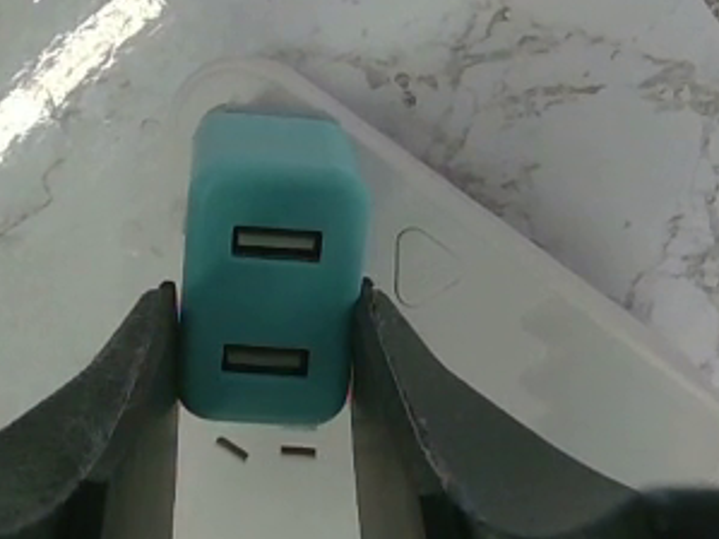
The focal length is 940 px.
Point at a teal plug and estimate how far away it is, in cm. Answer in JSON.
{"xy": [275, 188], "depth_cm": 13.1}
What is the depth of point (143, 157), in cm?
22.5
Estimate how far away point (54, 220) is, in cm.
22.6
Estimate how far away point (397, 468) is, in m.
0.080
